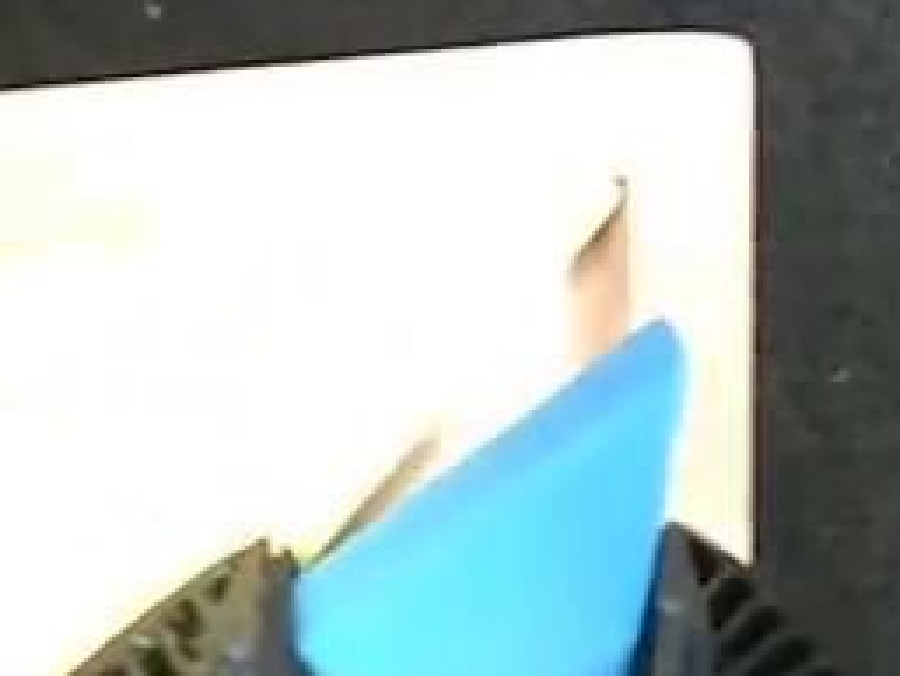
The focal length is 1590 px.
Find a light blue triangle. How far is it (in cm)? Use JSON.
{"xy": [478, 618], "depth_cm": 11.7}
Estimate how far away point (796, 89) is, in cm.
13.7
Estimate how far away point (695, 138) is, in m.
0.13
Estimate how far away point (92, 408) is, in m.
0.13
